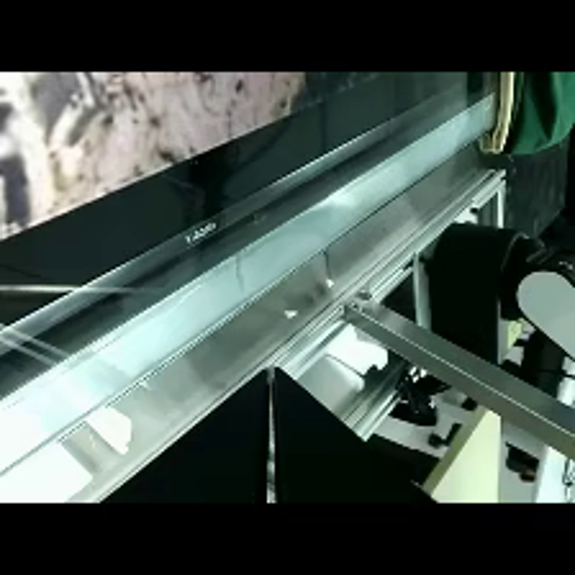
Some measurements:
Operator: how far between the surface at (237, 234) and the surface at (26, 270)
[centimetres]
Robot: 16.3 centimetres
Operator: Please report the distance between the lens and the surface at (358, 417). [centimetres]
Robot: 62.8 centimetres
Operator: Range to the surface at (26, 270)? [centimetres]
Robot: 33.0 centimetres
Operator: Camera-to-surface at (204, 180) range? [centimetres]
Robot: 41.7 centimetres
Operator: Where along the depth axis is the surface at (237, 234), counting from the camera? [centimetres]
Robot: 44.9 centimetres
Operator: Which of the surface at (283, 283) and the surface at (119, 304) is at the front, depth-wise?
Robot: The surface at (119, 304)
